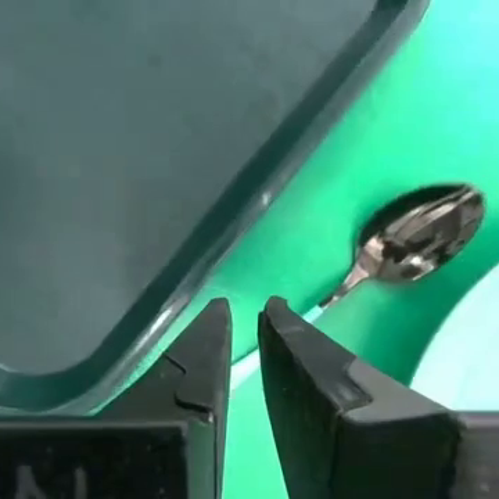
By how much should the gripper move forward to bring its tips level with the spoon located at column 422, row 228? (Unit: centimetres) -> 11.5cm ahead.
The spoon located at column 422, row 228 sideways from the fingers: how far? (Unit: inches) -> Should be 3.7in right.
